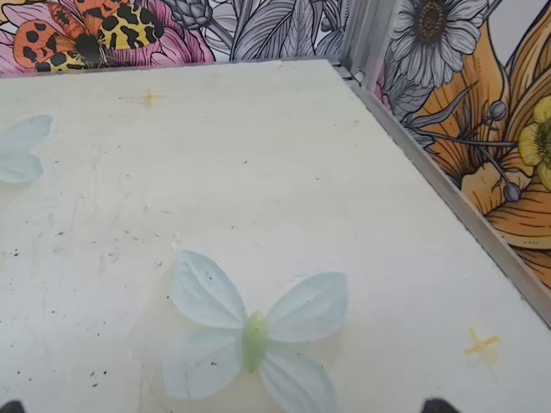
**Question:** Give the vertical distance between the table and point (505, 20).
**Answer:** Approx. 82 mm.

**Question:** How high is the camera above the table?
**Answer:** Approx. 198 mm.

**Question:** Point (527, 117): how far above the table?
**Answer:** Approx. 37 mm.

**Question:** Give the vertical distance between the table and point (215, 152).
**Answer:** Approx. 0 mm.

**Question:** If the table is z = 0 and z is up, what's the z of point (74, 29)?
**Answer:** Approx. 20 mm.

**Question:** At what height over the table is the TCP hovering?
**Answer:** Approx. 96 mm.

